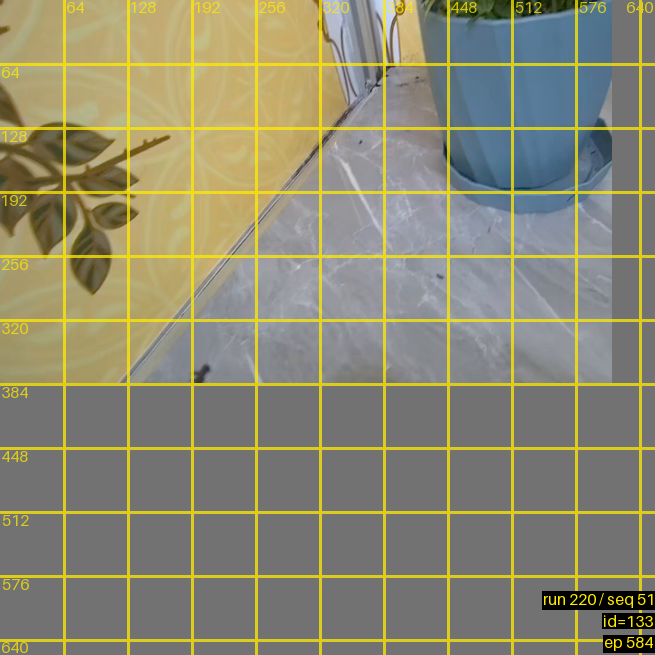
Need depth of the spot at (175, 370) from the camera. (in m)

0.241 metres

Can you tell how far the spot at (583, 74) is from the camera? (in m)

0.177 metres

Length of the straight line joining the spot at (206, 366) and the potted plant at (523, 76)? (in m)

0.248 metres

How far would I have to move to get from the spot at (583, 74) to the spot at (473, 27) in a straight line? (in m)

0.069 metres

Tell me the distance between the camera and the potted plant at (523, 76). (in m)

0.183 metres

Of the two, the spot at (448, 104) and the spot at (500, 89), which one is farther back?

the spot at (448, 104)

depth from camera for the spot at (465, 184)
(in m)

0.256 metres

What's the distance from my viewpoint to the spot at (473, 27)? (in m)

0.184 metres

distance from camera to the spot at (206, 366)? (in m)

0.235 metres

